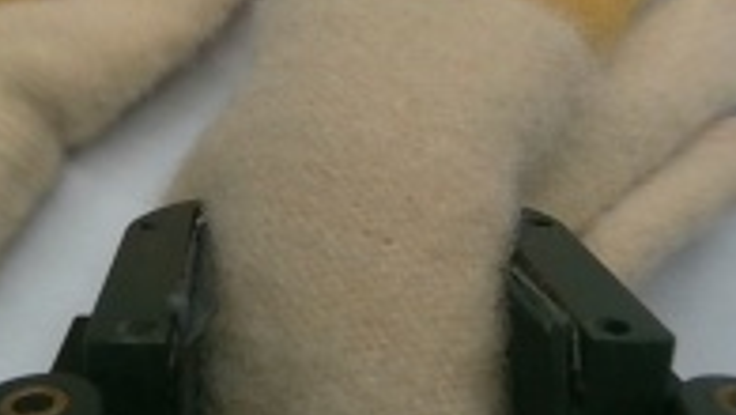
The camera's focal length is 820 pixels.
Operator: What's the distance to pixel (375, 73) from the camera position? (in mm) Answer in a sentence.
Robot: The depth of pixel (375, 73) is 97 millimeters.
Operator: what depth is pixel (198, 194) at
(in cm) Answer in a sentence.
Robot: The camera is separated from pixel (198, 194) by 9.9 centimeters.
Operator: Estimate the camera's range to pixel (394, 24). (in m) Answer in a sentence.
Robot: The estimated depth of pixel (394, 24) from the camera is 0.101 meters.
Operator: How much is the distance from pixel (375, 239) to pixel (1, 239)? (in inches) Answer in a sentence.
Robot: The distance of pixel (375, 239) from pixel (1, 239) is about 2.8 inches.
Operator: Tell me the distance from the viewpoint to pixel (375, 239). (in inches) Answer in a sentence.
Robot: The z-distance from the camera to pixel (375, 239) is 3.4 inches.
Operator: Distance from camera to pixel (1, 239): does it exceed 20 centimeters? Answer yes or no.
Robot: no
